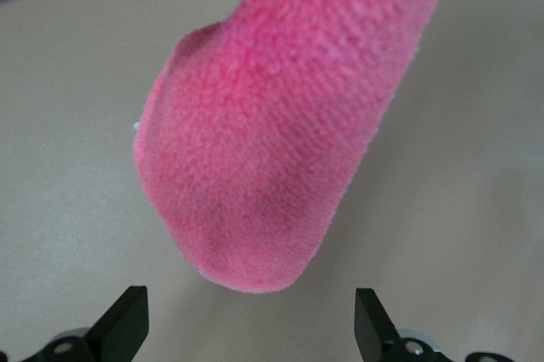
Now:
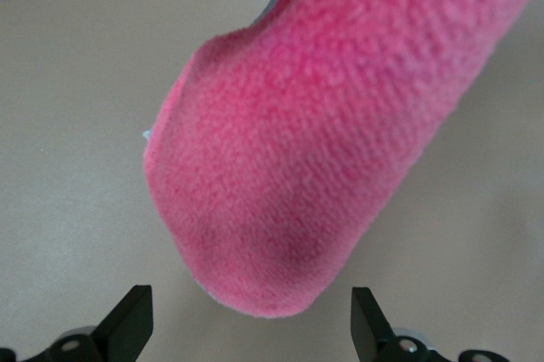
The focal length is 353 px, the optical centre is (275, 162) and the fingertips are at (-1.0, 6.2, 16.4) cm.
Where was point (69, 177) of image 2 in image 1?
[71, 171]
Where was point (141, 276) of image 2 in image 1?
[144, 263]
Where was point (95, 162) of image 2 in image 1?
[95, 156]
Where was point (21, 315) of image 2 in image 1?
[32, 303]
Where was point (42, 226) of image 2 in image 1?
[47, 218]
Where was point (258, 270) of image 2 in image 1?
[239, 246]
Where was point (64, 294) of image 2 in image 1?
[71, 282]
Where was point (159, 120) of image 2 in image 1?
[145, 111]
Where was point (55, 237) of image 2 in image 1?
[61, 228]
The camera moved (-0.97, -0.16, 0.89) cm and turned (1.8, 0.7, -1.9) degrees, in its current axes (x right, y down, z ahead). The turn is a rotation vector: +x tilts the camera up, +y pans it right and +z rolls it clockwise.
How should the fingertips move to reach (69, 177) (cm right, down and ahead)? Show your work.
In image 1: (71, 171)
Lens distortion: small
With the camera's turn undone = (71, 171) rotated by (-1.8, -0.7, 1.9) degrees = (65, 175)
Parallax in x = 65 − 69 = -4 px, too small to triangulate
Depth ≈ 32.2 cm
Right of the camera ≈ -19.0 cm
Down from the camera ≈ 1.3 cm
From the fingertips = (right, down, depth) − fingertips = (-19.0, 1.3, 32.2) − (-1.0, 6.2, 16.4) = (-18.0, -4.9, 15.8) cm
Would the fingertips close on that exact spot? no
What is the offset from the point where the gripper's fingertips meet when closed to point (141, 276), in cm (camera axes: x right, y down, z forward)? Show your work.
In image 1: (144, 263)
Lens distortion: small
With the camera's turn undone = (144, 263) rotated by (-1.8, -0.7, 1.9) degrees = (134, 271)
Parallax in x = 134 − 141 = -7 px, too small to triangulate
Depth ≈ 32.3 cm
Right of the camera ≈ -12.4 cm
Down from the camera ≈ 10.5 cm
From the fingertips = (right, down, depth) − fingertips = (-12.4, 10.5, 32.3) − (-1.0, 6.2, 16.4) = (-11.4, 4.3, 15.9) cm
Would the fingertips close on that exact spot? no
